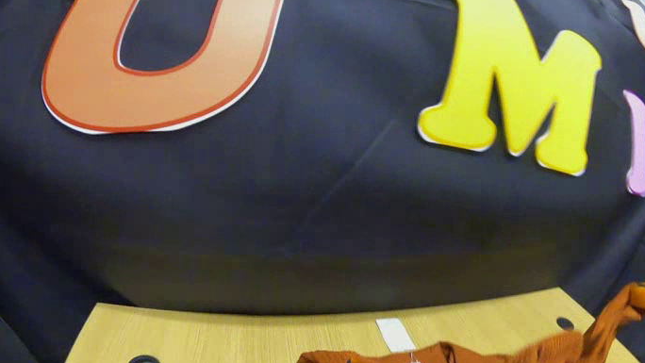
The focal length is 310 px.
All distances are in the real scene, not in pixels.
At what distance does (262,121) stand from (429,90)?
0.602 ft

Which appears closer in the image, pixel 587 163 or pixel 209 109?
pixel 209 109

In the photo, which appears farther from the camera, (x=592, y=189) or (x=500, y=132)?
(x=592, y=189)

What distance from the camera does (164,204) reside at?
0.308 m

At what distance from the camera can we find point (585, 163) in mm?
373

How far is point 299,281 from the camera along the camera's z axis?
0.380 meters

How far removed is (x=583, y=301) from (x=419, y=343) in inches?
24.99

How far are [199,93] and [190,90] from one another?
1.0 cm

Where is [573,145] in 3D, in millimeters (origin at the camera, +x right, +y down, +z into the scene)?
(396, -93, 360)

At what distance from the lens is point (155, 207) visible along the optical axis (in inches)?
12.08

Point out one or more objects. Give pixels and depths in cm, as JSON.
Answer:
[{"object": "white tag", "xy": [396, 334], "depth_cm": 40.0}]

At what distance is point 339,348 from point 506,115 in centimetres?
43.3

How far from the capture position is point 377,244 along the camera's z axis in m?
0.368

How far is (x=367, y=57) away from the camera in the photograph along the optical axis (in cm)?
29.2

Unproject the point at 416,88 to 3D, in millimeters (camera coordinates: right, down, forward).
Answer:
(99, -121, 309)

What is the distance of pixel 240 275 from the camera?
361 millimetres

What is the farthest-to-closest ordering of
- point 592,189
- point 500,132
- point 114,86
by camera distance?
point 592,189 → point 500,132 → point 114,86

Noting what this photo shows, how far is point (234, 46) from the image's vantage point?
0.889 ft
